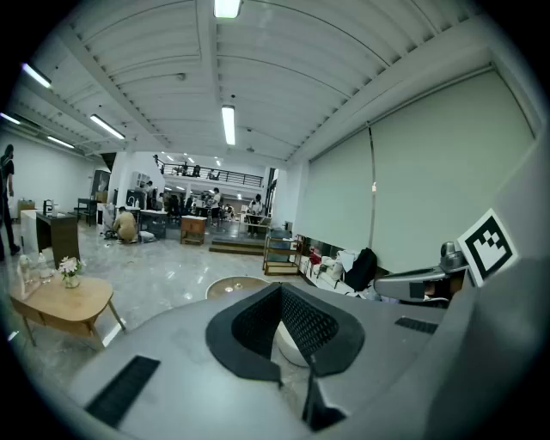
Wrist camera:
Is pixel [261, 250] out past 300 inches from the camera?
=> No.
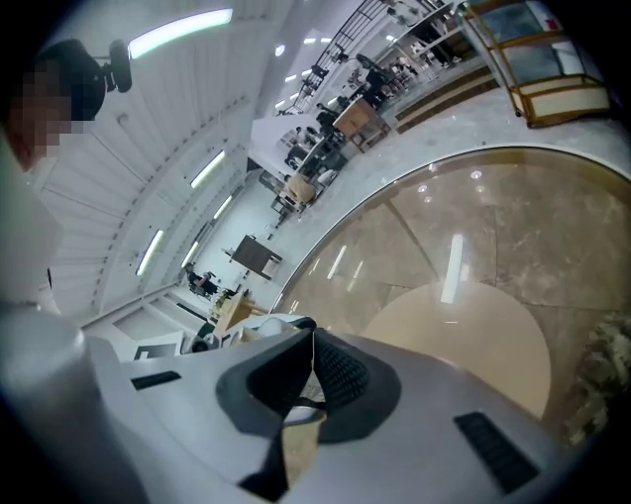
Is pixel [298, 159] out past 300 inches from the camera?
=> No.
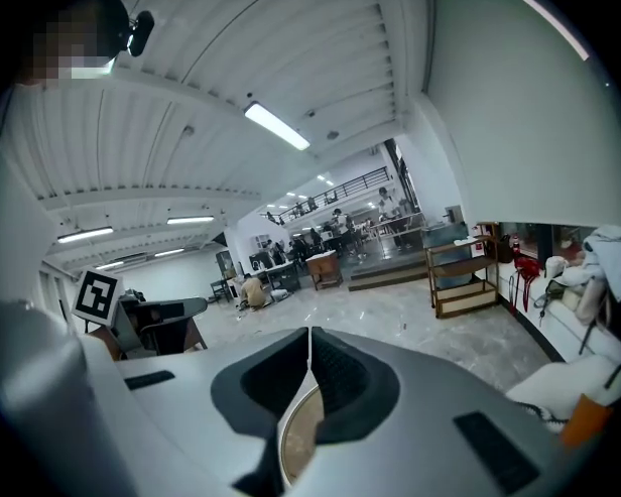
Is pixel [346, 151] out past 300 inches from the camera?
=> No.
